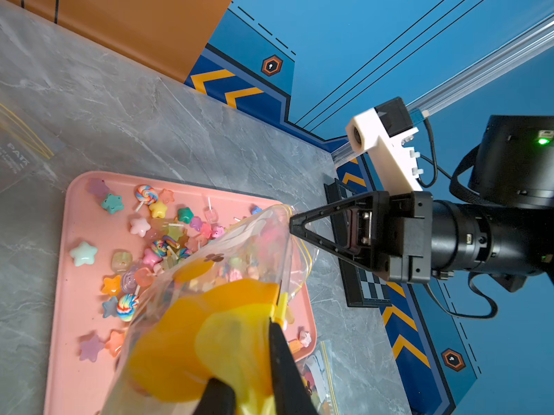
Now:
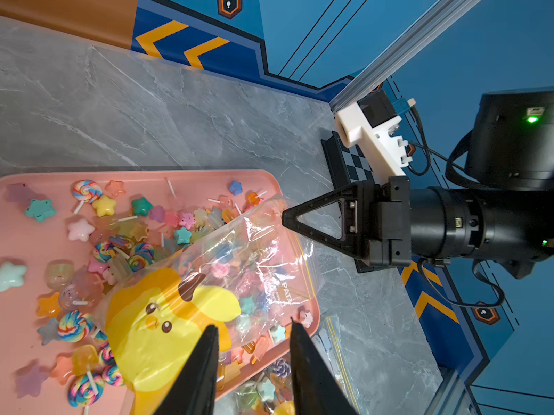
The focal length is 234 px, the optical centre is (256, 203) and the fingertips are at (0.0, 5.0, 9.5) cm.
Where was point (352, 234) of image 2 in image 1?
[365, 246]
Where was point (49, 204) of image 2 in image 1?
[120, 200]
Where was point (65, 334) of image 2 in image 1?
[122, 312]
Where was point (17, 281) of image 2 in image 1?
[90, 260]
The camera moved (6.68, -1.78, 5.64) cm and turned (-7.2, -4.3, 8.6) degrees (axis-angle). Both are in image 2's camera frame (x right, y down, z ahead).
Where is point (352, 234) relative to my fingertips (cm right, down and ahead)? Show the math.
In image 1: (365, 246)
Lens distortion: small
Corrected for the turn = (365, 246) rotated by (7.2, 4.3, -8.6) degrees = (389, 199)
Shift in x = 389 - 352 = 37 px
Pixels from centre = 389 - 256 = 133 px
Depth = (focal length × move right - pixels from centre × move ahead) / shift = (234 × 6.68 - 133 × 5.64) / 37 = (1563.12 - 750.12) / 37 = 813 / 37 = 22.0 cm
Right of the camera ≈ 9.1 cm
Down from the camera ≈ 2.7 cm
From the fingertips = (right, down, depth) - fingertips = (9.1, 2.7, 22.0) - (0.0, 5.0, 9.5) = (9.1, -2.3, 12.5) cm
Between the fingers? no
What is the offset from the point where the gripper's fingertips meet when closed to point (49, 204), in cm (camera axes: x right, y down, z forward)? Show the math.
In image 1: (120, 200)
Lens distortion: small
Corrected for the turn = (120, 200) rotated by (7.2, 4.3, -8.6) degrees = (141, 190)
Shift in x = 141 - 49 = 92 px
Pixels from centre = 141 - 256 = -115 px
Depth = (focal length × move right - pixels from centre × move ahead) / shift = (234 × 6.68 - (-115) × 5.64) / 92 = (1563.12 - (-648.6)) / 92 = 2211.72 / 92 = 24.0 cm
Right of the camera = (x - centre x) × depth / focal length = (49 - 256) × 24.0 / 234 = -21.2 cm
Down from the camera = (y - centre y) × depth / focal length = (204 - 203) × 24.0 / 234 = 0.1 cm
From the fingertips = (right, down, depth) - fingertips = (-21.2, 0.1, 24.0) - (0.0, 5.0, 9.5) = (-21.2, -4.9, 14.5) cm
Between the fingers? no
